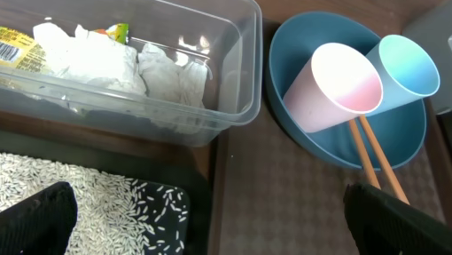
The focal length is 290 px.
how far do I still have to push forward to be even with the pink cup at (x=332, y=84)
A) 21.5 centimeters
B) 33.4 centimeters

A

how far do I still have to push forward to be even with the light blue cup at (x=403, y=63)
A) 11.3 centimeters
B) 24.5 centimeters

B

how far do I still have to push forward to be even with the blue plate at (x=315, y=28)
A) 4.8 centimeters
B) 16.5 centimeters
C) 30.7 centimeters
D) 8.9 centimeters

C

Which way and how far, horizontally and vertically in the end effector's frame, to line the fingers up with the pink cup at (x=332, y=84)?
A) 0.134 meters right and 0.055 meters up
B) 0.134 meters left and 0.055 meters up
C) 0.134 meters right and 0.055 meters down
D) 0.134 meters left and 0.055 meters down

C

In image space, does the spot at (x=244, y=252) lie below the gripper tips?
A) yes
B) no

A

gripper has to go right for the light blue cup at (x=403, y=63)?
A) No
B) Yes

B

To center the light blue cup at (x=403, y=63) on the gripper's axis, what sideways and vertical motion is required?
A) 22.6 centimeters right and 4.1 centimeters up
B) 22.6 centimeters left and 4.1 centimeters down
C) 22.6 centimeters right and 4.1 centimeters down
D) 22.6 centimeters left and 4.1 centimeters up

C

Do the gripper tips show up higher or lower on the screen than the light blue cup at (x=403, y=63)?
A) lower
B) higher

A

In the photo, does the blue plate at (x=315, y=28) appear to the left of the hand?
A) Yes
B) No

B

